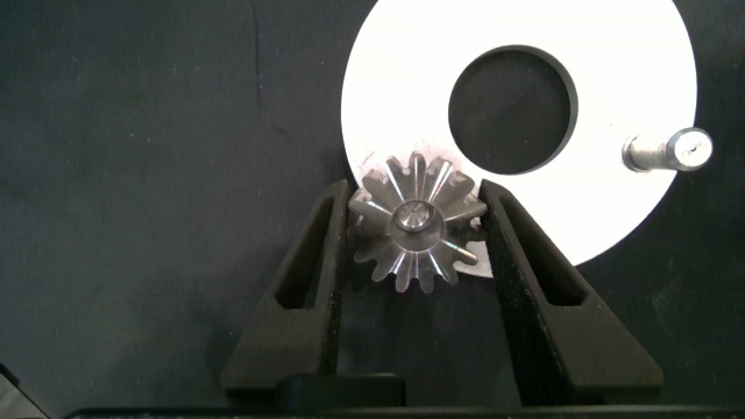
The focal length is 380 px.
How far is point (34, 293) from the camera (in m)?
0.191
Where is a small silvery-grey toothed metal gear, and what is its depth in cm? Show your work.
Location: (414, 205)
Endpoints: (402, 291), (425, 161)
Size in the image = sqrt((425 - 402)^2 + (291 - 161)^2) = 132 px
True size: about 4.0 cm
Distance = focal length * true size / size in the image = 380 * 4.0 / 132 = 11.5 cm
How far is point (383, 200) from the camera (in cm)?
11.0
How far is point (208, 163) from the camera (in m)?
0.172
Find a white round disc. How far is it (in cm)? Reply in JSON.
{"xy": [614, 44], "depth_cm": 14.1}
